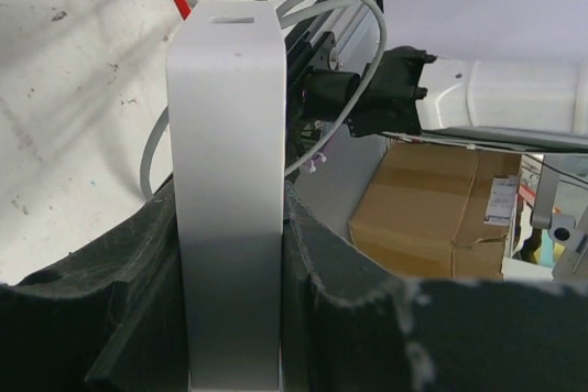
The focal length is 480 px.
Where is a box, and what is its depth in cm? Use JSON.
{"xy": [433, 220], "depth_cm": 79.5}
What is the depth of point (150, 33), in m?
0.349
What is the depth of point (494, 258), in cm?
72.3
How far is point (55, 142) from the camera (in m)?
0.292
